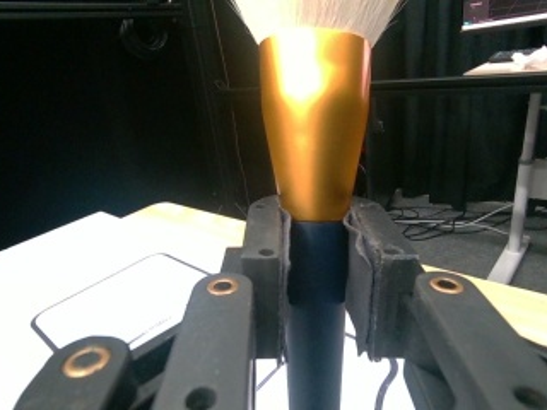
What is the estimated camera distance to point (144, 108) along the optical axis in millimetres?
1321

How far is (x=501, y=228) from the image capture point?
169.9 centimetres

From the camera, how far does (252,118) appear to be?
1462 mm

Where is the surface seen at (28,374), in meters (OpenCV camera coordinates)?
(-0.172, 0.120, 0.263)

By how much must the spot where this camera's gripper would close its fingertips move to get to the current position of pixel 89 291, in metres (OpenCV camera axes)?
(-0.186, 0.076, 0.244)

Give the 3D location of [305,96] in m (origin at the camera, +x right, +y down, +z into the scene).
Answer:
(0.007, -0.022, 0.077)

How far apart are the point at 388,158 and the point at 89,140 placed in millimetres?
1325

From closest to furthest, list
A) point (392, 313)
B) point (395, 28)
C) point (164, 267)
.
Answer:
point (392, 313), point (164, 267), point (395, 28)

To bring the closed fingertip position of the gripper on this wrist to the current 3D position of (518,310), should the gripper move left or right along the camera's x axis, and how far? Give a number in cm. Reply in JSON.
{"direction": "right", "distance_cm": 17.9}

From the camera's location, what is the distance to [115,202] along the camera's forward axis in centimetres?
130.9

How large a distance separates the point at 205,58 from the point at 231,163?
39.0 centimetres

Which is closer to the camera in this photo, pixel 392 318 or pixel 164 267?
pixel 392 318

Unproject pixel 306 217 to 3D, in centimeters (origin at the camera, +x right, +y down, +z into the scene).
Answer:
(0.8, 0.3, 8.8)

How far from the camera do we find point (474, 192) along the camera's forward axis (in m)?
1.883

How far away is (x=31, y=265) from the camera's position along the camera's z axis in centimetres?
41.8

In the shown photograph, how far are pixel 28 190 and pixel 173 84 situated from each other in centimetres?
61.0

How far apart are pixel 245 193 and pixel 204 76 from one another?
490mm

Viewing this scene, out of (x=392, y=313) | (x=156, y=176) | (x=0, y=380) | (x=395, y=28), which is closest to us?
(x=392, y=313)

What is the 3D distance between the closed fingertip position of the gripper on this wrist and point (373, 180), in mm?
1550

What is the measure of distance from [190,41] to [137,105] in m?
0.285

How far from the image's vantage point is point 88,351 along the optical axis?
5.6cm

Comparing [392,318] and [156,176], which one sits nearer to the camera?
[392,318]

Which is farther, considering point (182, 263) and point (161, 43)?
point (161, 43)

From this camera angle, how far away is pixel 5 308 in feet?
1.133

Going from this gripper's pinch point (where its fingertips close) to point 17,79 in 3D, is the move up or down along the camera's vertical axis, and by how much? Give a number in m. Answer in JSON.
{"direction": "up", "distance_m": 0.342}

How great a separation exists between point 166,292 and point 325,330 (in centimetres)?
27.4

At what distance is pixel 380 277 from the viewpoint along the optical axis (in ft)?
0.233
